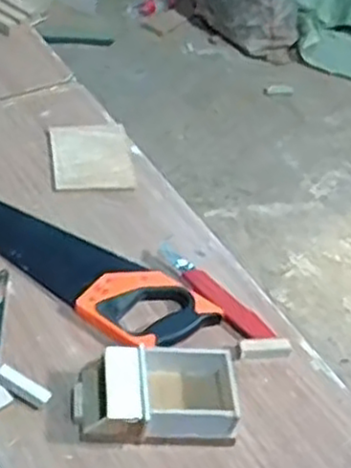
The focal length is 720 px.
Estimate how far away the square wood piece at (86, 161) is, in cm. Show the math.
Endpoints: (50, 155), (131, 155)
Actual span: about 11.9 cm
Apparent span = 131 - 50 = 81 px
Depth = focal length * actual span / apparent span = 720 * 11.9 / 81 = 105.8 cm
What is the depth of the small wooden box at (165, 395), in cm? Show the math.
Endpoints: (72, 395), (238, 397)
Actual span: about 17.9 cm
Apparent span = sqrt((238 - 72)^2 + (397 - 395)^2) = 166 px
Depth = focal length * actual span / apparent span = 720 * 17.9 / 166 = 77.6 cm
